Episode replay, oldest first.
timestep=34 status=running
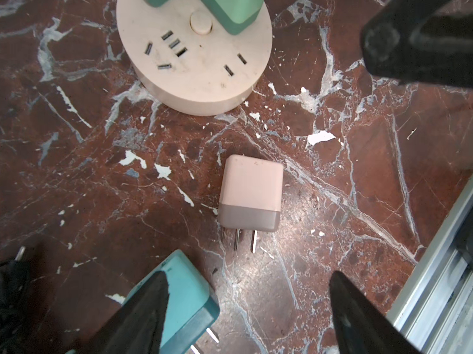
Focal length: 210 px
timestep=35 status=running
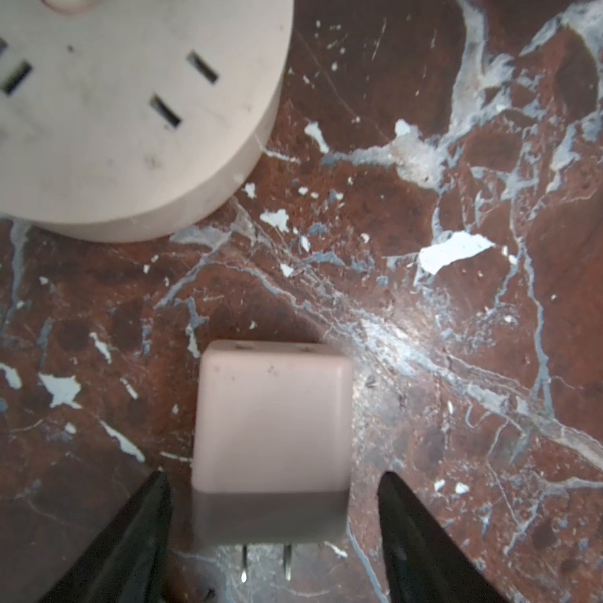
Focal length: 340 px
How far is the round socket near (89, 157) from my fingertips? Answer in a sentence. The straight-line distance between the gripper tips and the round socket near (89, 157) is 0.092m.
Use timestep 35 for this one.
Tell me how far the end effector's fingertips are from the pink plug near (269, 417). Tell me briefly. Distance from the fingertips to the pink plug near (269, 417): 0.025m.
